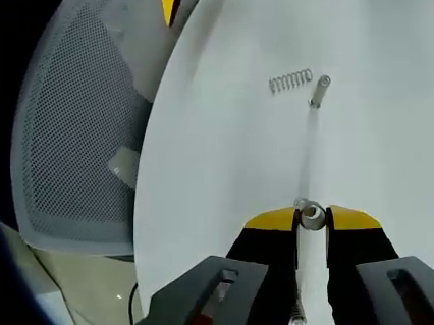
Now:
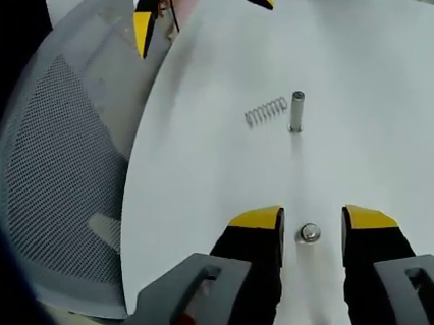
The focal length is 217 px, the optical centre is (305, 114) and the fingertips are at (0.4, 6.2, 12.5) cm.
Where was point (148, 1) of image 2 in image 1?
out of view
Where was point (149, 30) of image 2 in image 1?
out of view
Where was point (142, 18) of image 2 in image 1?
out of view
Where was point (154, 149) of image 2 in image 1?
[176, 104]
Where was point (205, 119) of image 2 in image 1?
[229, 80]
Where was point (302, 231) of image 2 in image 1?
[303, 207]
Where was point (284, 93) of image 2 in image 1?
[311, 66]
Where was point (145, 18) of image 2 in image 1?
out of view
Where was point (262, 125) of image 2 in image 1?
[284, 94]
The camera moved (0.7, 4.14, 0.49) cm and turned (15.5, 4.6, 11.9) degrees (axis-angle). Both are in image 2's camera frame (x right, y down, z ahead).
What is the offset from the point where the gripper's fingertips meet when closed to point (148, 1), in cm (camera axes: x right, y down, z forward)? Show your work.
Same point in image 1: out of view, so can't triangulate
Depth by eye ≈ 14.8 cm
Right of the camera ≈ -15.4 cm
Down from the camera ≈ -11.1 cm
From the fingertips = (right, down, depth) − fingertips = (-15.4, -11.1, 14.8) − (0.4, 6.2, 12.5) = (-15.8, -17.3, 2.3) cm
If I closed now, would that point be between the fingertips? no
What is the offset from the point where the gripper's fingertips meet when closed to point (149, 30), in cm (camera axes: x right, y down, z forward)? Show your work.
Same point in image 1: out of view, so can't triangulate
Depth by eye ≈ 15.8 cm
Right of the camera ≈ -15.2 cm
Down from the camera ≈ -8.2 cm
From the fingertips = (right, down, depth) − fingertips = (-15.2, -8.2, 15.8) − (0.4, 6.2, 12.5) = (-15.6, -14.4, 3.3) cm
If I closed now, would that point be between the fingertips? no
